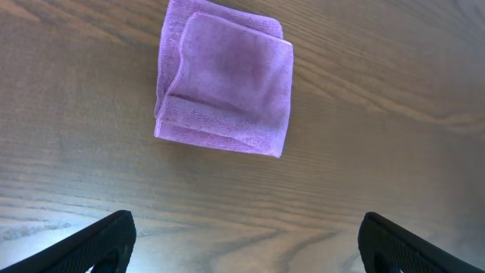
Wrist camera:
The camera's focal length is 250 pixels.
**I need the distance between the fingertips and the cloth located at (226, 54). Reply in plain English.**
Looks like 21.5 centimeters.

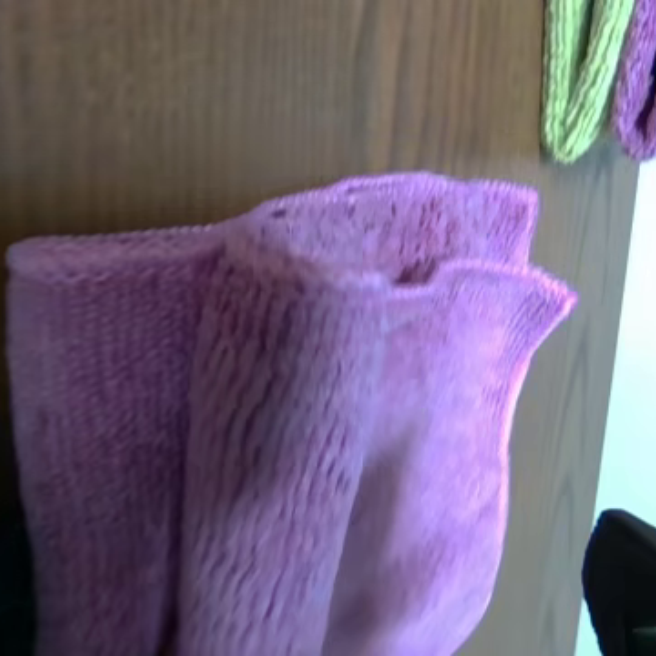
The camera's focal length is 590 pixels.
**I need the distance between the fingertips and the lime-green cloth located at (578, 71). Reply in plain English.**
Looks like 22.0 centimeters.

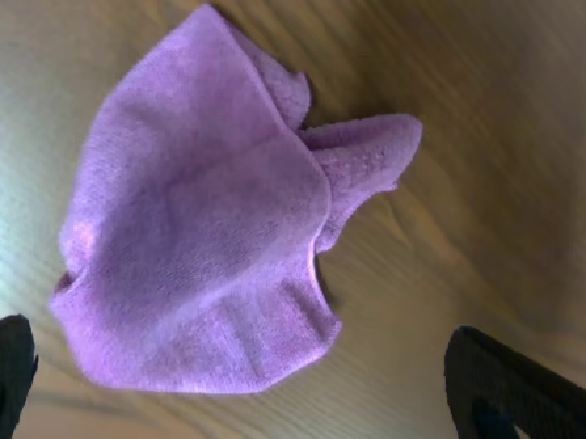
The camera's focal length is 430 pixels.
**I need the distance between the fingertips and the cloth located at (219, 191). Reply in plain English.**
Looks like 12.3 centimeters.

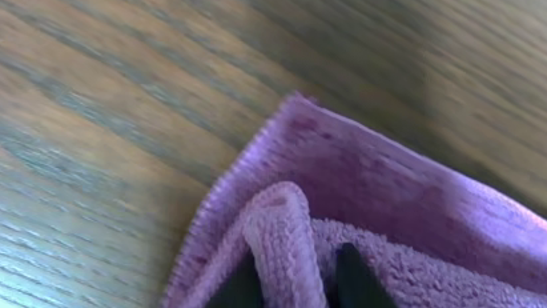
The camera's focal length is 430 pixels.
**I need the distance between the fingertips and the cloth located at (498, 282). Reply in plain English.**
Looks like 9.7 centimeters.

